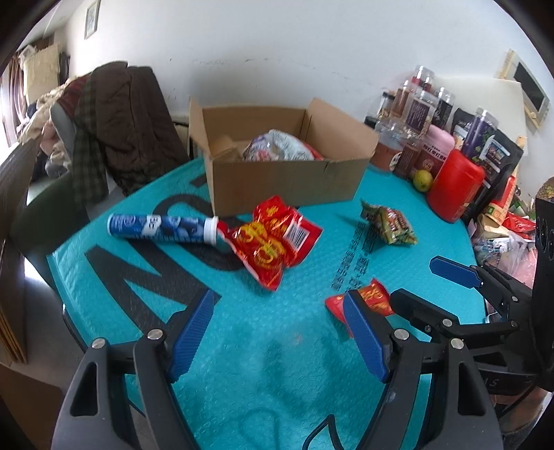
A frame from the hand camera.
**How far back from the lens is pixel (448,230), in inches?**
13.9

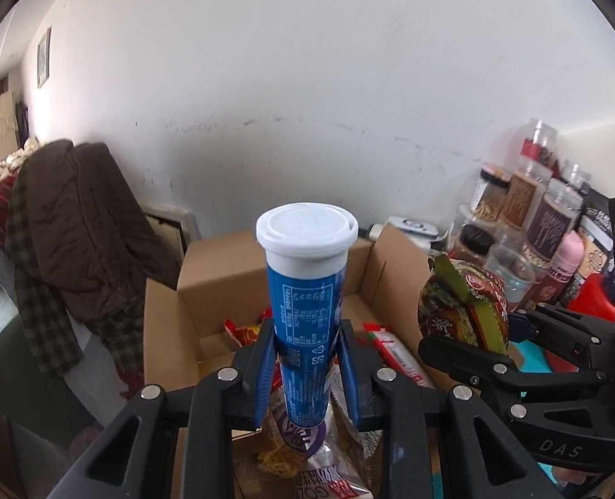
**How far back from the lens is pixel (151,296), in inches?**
7.5

